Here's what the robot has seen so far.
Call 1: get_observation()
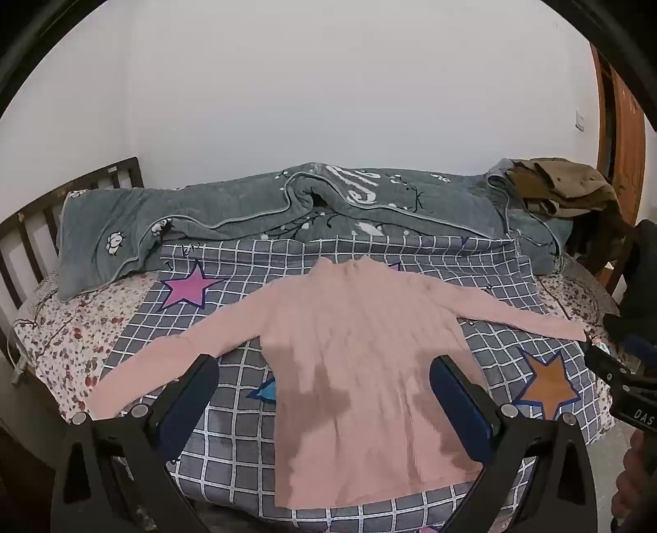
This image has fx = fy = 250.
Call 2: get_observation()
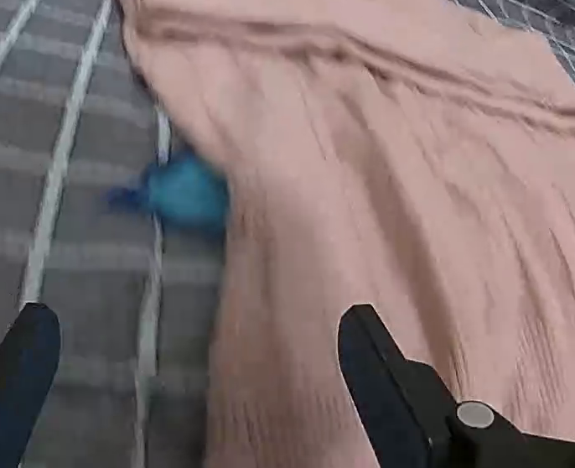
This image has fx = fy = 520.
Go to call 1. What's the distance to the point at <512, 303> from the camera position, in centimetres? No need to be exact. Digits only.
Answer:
49
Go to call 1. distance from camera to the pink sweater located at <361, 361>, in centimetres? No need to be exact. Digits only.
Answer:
37
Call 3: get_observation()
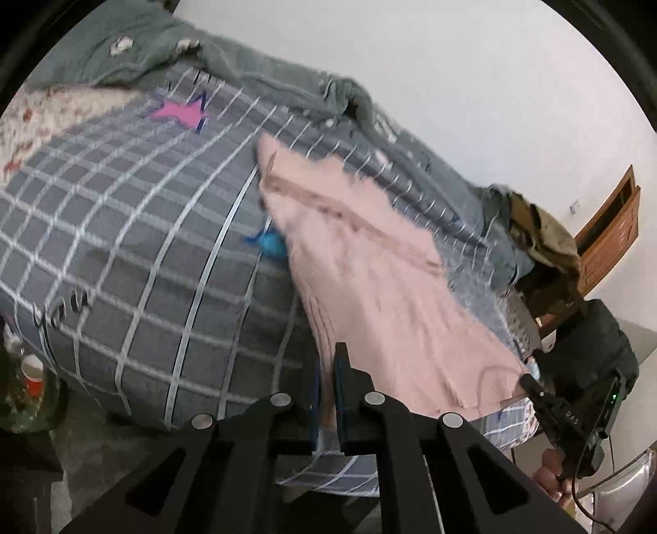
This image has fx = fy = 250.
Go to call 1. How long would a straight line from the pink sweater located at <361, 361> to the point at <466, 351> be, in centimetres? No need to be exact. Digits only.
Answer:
18
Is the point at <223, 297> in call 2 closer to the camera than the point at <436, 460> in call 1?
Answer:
Yep.
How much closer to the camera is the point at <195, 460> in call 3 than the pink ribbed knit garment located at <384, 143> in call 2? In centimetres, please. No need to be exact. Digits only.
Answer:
19
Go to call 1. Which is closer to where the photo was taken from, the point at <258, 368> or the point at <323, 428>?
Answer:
point at <323, 428>
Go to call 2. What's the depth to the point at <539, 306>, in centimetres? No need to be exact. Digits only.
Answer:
21
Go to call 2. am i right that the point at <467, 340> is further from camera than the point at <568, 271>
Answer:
Nope.
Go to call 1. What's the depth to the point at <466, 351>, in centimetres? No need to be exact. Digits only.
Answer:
37
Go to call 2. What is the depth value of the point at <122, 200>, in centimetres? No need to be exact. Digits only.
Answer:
18
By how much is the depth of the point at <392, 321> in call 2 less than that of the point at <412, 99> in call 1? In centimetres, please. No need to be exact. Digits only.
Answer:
55
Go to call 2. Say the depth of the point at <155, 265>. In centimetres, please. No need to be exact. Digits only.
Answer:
17
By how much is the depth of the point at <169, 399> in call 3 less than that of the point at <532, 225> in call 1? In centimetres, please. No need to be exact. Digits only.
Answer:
42
